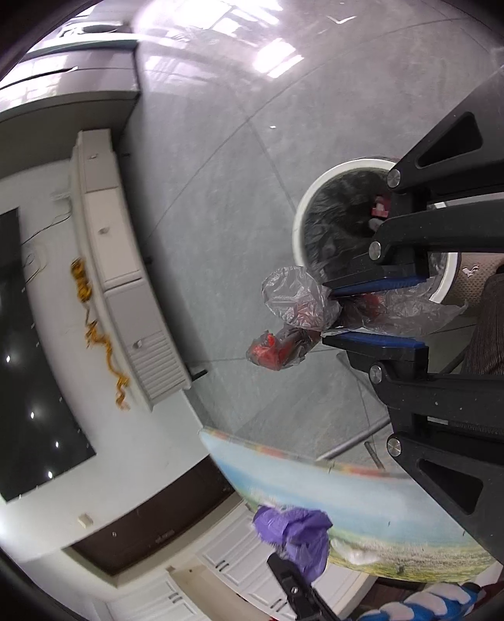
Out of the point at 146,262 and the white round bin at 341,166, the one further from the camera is the point at 146,262.
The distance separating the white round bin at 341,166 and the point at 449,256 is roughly 18.7 cm.
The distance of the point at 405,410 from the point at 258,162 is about 76.9 cm.
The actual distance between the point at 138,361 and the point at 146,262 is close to 63.2 cm.
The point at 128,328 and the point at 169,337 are 23.4 cm apart.
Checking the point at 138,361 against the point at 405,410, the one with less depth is the point at 405,410.
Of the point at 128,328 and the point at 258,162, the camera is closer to the point at 258,162.
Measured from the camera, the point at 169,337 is 117.8 cm away.
